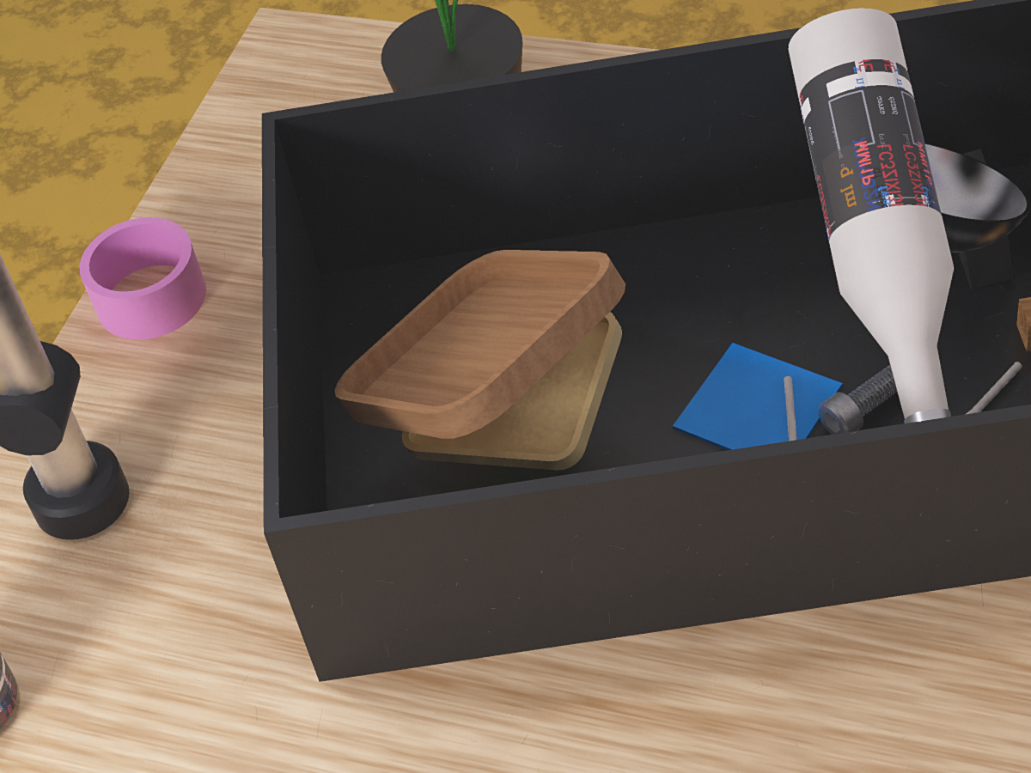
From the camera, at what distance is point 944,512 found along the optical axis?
4.101 ft

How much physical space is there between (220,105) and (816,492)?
76.6 cm

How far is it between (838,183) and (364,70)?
59.9cm

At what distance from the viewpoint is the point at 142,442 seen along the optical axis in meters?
1.494

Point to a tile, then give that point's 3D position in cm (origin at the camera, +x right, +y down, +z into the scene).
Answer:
(753, 401), at (17.6, 1.1, 143.6)

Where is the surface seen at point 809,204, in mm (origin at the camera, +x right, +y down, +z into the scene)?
(237, -146, 1567)

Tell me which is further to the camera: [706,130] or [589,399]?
[706,130]

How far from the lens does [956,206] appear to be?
144.9 cm

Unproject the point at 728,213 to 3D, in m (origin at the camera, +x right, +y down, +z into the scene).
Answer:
(0.172, -0.140, 1.573)

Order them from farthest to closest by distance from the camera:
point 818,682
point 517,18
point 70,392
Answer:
point 517,18 → point 70,392 → point 818,682

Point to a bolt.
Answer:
(857, 403)

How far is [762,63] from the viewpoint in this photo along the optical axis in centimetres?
146.4

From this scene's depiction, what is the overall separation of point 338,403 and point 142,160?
1.300 metres

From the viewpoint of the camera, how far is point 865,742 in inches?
49.05

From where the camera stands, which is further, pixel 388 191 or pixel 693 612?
pixel 388 191

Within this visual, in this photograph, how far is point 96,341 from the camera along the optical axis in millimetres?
1573

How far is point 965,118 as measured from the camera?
1.523m

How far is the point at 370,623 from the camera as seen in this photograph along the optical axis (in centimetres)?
128.5

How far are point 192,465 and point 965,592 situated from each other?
57.6 centimetres
